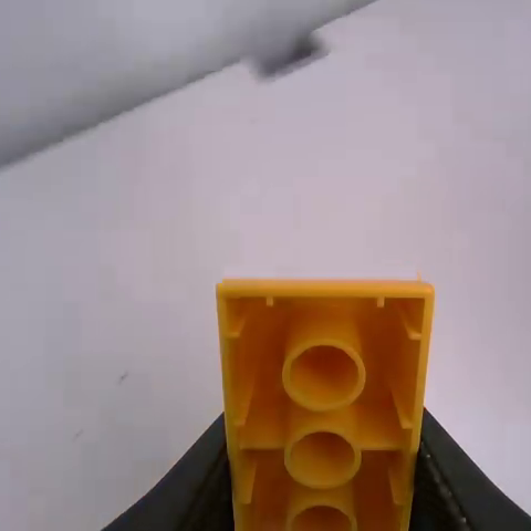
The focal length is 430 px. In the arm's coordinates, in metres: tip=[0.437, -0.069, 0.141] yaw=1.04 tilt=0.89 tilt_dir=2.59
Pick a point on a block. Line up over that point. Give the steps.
Block: at (324, 358)
Where the gripper would land: (322, 426)
Offset right in the image: about 0.000 m
Offset up in the image: about 0.008 m
Image right, in the arm's axes = (cos(yaw), sin(yaw)) = (cos(1.04), sin(1.04)) = (0.506, 0.862)
Image up, in the arm's axes = (-sin(yaw), cos(yaw)) = (-0.862, 0.506)
Move = offset right * image right + offset up * image up = 0.000 * (0.506, 0.862) + 0.008 * (-0.862, 0.506) = (-0.007, 0.004) m
Target = tip + move = (0.437, -0.069) + (-0.007, 0.004) = (0.430, -0.065) m
Length of the move = sqrt((-0.007)^2 + 0.004^2) = 0.008 m
Lined up already (within 0.02 m)? 0.008 < 0.02, so yes
